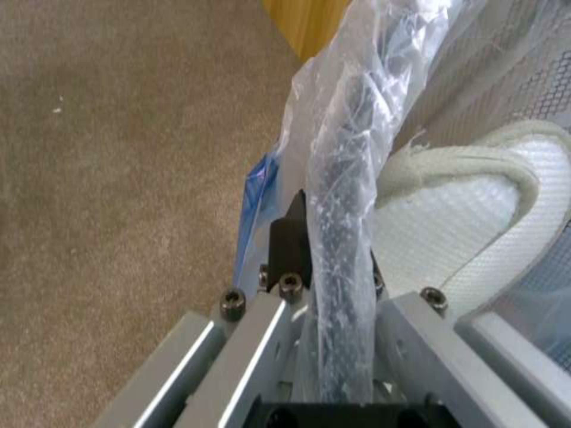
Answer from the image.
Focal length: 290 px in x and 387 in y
What's the range from the camera to the surface at (137, 397)? [m]
=> The estimated depth of the surface at (137, 397) from the camera is 0.067 metres.
From the surface at (17, 185), how far is the surface at (137, 397)? [m]
=> The surface at (17, 185) and the surface at (137, 397) are 0.546 metres apart.
What distance separates the surface at (17, 185) from the camera? [m]
=> The surface at (17, 185) appears at a camera distance of 0.450 metres.
dist the surface at (363, 219) to the surface at (540, 268)? [m]
=> The 3D distance between the surface at (363, 219) and the surface at (540, 268) comes to 0.184 metres.
From the surface at (206, 79), how far is the surface at (172, 308)? [m]
=> The Euclidean distance from the surface at (206, 79) to the surface at (172, 308) measures 0.388 metres.
Depth estimate for the surface at (172, 308), please. [m]
=> The surface at (172, 308) sits 0.419 metres from the camera.
